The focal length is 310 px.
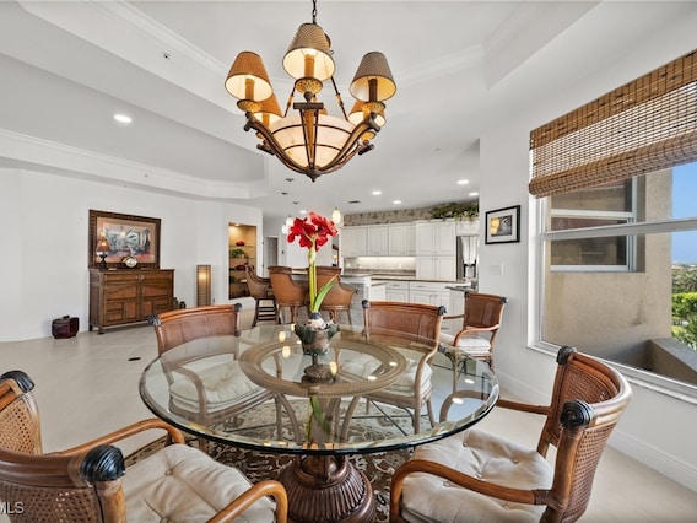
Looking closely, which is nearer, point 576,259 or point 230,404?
point 230,404

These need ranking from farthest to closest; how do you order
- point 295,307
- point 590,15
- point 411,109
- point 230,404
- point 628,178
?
1. point 295,307
2. point 411,109
3. point 628,178
4. point 590,15
5. point 230,404

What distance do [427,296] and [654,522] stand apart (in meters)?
5.32

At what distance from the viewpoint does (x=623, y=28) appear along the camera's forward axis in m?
1.88

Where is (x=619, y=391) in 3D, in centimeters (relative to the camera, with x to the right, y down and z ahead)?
(81, 39, 96)

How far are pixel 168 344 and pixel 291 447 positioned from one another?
1.35 m

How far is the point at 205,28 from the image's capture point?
6.94 feet

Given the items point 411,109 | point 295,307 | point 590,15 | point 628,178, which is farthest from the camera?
point 295,307

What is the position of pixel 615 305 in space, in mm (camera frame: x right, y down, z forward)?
(2121, 348, 2563)

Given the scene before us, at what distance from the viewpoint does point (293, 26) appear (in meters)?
2.13

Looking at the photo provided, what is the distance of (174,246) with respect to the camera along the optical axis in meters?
6.46

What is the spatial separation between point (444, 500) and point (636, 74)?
2.70 meters

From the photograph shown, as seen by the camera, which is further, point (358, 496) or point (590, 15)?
point (590, 15)

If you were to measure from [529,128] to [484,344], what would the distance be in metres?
2.00

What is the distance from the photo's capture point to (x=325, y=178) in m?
4.88

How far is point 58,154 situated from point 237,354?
188 inches

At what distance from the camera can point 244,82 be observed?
169 cm

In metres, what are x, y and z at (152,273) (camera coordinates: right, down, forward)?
(-3.68, 0.22, 5.51)

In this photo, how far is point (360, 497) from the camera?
4.82 feet

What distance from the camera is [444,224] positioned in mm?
7102

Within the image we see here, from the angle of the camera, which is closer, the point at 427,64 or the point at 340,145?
the point at 340,145

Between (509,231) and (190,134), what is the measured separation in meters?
4.00

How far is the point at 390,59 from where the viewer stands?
2.52 metres
